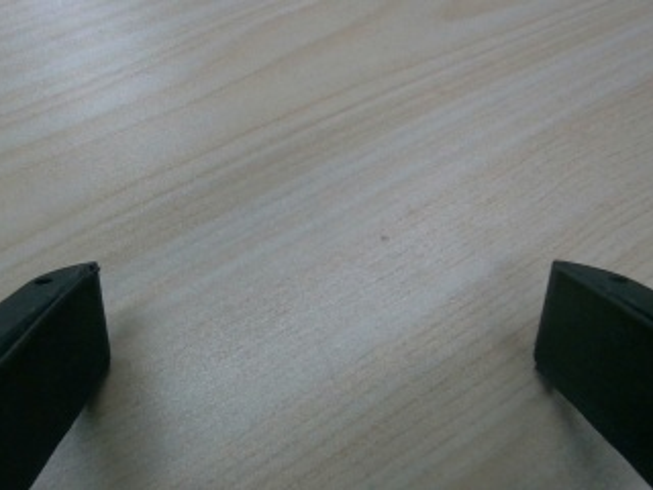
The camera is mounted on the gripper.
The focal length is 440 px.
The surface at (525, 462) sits 0.096 m from the camera.
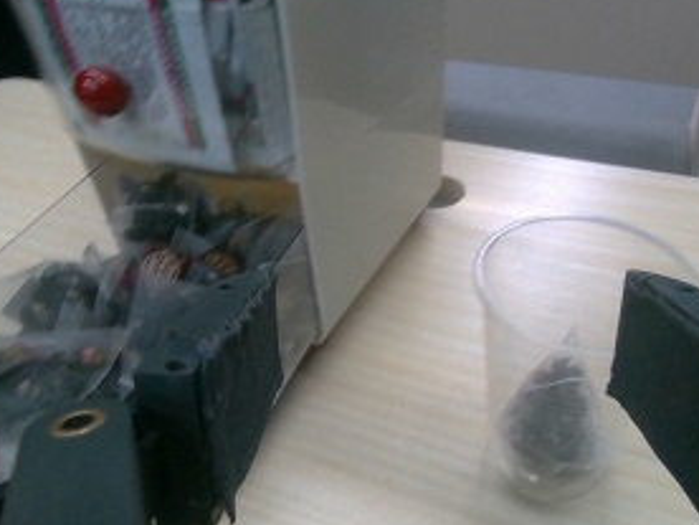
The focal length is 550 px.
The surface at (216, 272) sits 0.243 m from the camera.
